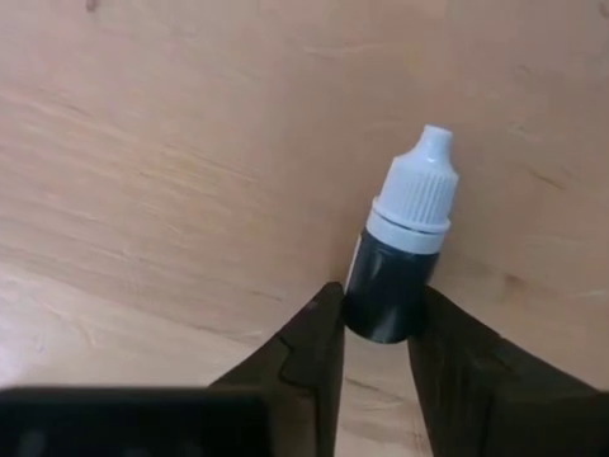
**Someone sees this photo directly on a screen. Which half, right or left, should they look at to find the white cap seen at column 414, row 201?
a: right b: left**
a

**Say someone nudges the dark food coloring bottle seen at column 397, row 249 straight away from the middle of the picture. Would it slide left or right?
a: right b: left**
a

